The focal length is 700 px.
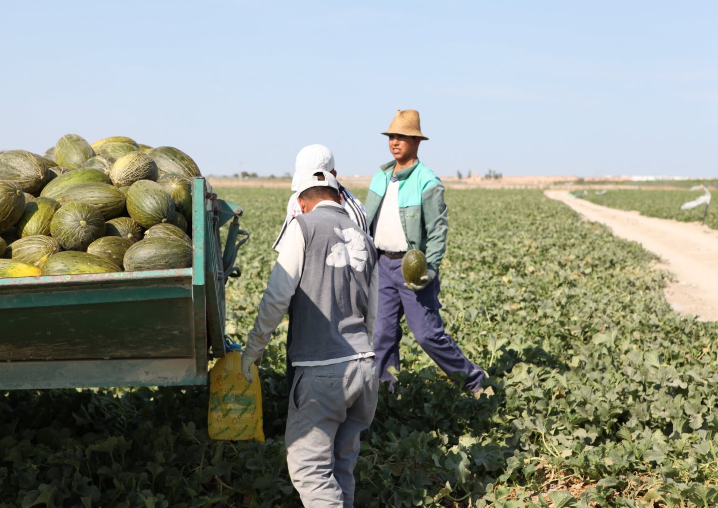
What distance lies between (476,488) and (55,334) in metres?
2.56

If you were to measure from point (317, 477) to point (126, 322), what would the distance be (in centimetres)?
116

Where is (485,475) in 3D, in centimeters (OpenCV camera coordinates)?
(79, 139, 438)

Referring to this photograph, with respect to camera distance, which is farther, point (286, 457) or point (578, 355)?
point (578, 355)

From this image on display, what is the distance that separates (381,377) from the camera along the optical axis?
18.6 feet

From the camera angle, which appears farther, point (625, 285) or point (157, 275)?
point (625, 285)

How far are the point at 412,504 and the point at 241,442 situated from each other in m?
1.20

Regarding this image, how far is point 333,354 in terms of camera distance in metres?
3.37

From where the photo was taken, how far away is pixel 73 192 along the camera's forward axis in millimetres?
3691

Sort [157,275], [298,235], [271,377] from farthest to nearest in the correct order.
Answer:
[271,377]
[298,235]
[157,275]

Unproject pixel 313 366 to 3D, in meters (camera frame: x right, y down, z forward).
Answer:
(-0.22, 0.54, 3.36)

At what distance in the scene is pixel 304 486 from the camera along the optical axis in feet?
11.0

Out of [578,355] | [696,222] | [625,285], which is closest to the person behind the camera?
[578,355]

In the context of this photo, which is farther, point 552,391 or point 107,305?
point 552,391

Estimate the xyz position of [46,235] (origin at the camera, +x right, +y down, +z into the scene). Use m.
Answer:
(-1.55, -0.09, 3.46)

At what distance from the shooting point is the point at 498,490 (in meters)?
4.10

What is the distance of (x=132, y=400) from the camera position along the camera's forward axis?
16.5 feet

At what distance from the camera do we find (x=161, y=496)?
3.63 meters

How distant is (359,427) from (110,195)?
69.8 inches

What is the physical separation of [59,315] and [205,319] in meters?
0.59

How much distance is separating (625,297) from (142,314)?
27.3ft

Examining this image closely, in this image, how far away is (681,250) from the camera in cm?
1814

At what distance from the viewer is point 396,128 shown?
218 inches
